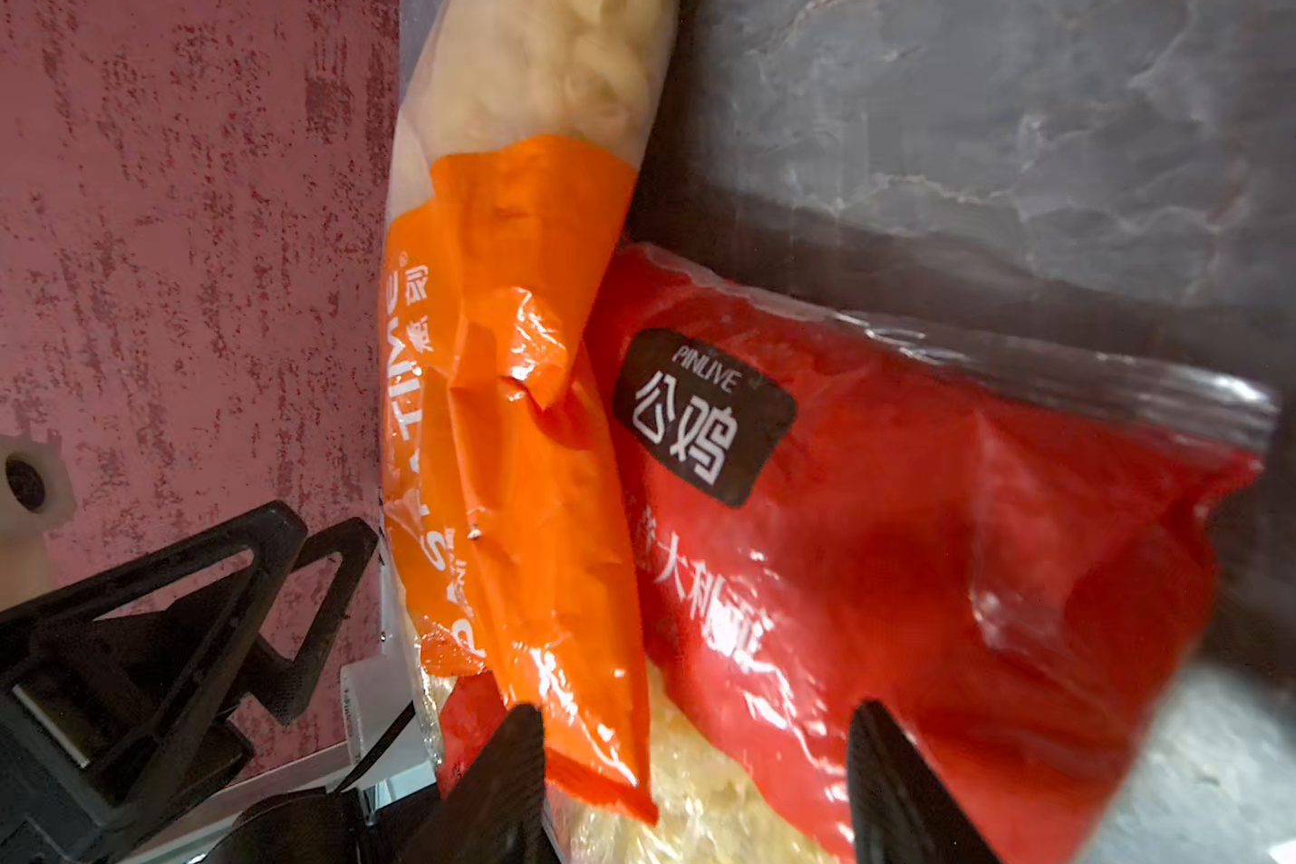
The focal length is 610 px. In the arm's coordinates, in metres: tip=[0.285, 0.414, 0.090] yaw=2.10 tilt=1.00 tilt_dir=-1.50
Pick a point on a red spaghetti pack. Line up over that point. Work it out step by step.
Red spaghetti pack: at (916, 511)
Spot straight below the gripper: (786, 688)
Error right in the picture ≈ 0.016 m
Error up in the picture ≈ 0.031 m
Picture right, in the arm's axes = (cos(yaw), sin(yaw)) = (cos(2.10), sin(2.10)) = (-0.505, 0.863)
Picture up, in the arm's axes = (-sin(yaw), cos(yaw)) = (-0.863, -0.505)
Move = error right × picture right + error up × picture up = 0.016 × (-0.505, 0.863) + 0.031 × (-0.863, -0.505) = (-0.035, -0.002) m
Target = tip + move = (0.285, 0.414) + (-0.035, -0.002) = (0.250, 0.412) m
Length of the move = √((-0.035)² + (-0.002)²) = 0.035 m
Lined up before the move (within 0.02 m)? 0.035 ≥ 0.02, so no
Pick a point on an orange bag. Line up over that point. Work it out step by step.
Orange bag: at (542, 65)
Spot straight below the gripper: (786, 688)
Error right in the picture ≈ -0.079 m
Error up in the picture ≈ 0.123 m
Picture right, in the arm's axes = (cos(yaw), sin(yaw)) = (cos(2.10), sin(2.10)) = (-0.505, 0.863)
Picture up, in the arm's axes = (-sin(yaw), cos(yaw)) = (-0.863, -0.505)
Move = error right × picture right + error up × picture up = -0.079 × (-0.505, 0.863) + 0.123 × (-0.863, -0.505) = (-0.066, -0.130) m
Target = tip + move = (0.285, 0.414) + (-0.066, -0.130) = (0.219, 0.284) m
Length of the move = √((-0.066)² + (-0.130)²) = 0.146 m
Lined up before the move (within 0.02 m)? 0.146 ≥ 0.02, so no
